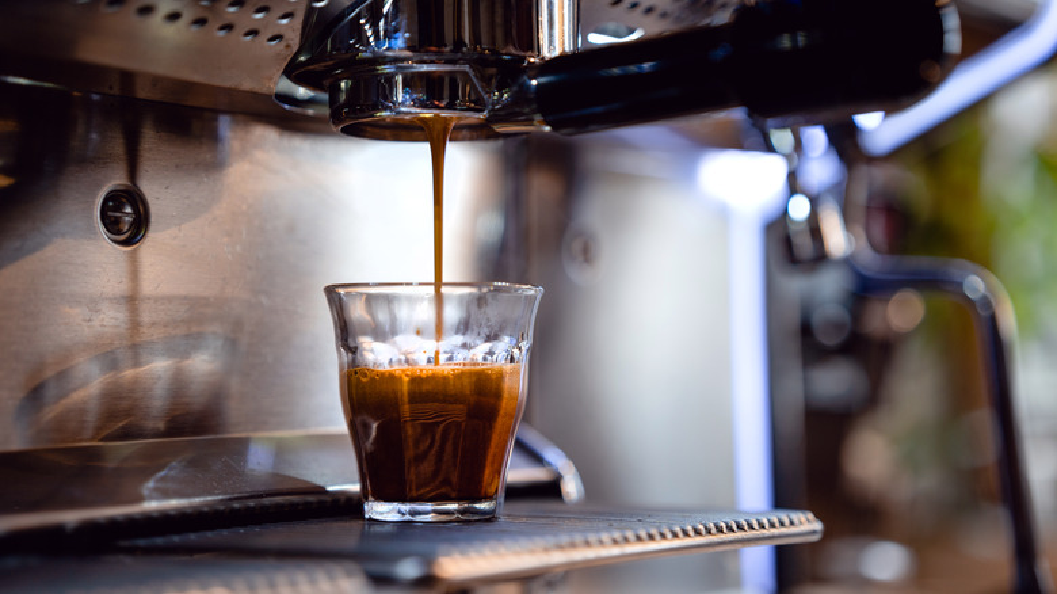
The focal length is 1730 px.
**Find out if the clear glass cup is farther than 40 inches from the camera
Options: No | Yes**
No

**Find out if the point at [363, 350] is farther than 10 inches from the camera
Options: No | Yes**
Yes

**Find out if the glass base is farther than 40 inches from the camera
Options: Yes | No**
No

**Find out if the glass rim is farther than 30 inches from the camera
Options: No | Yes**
No

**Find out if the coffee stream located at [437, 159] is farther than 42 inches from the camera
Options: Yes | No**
No

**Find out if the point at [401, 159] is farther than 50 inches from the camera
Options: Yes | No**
No

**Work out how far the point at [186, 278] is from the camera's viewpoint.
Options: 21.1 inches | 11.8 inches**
21.1 inches

